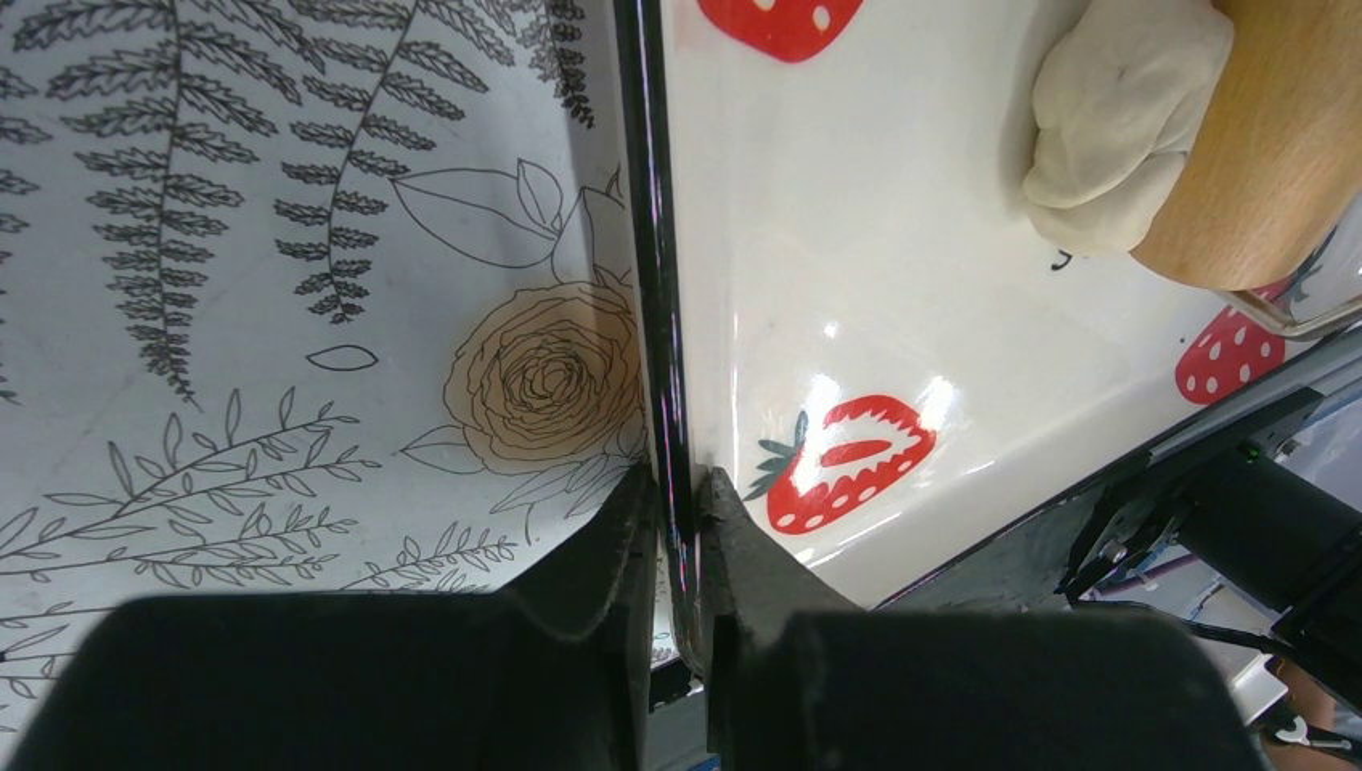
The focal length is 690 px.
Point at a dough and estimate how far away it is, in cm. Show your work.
Position in the image: (1133, 68)
Opposite edges: (1034, 83), (1191, 147)
Span in pixels = √((1191 - 1034)² + (147 - 83)²) = 170 px
Actual span ≈ 3.2 cm
Distance from the camera = focal length · actual span / span in pixels = 690 · 3.2 / 170 = 13.0 cm
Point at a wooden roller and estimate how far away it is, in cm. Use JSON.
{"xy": [1269, 183], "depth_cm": 13.2}
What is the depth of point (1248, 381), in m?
0.315
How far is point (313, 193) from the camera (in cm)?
8.7
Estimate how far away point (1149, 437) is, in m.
0.294
